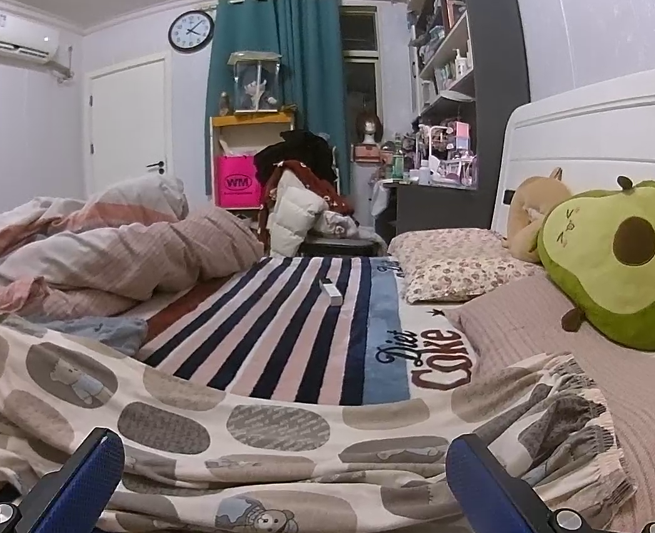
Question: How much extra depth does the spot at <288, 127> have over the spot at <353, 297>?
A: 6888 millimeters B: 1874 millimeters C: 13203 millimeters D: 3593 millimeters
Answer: B

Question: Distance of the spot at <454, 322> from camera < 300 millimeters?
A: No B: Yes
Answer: A

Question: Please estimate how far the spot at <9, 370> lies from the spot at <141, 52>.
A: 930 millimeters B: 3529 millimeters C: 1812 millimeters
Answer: B

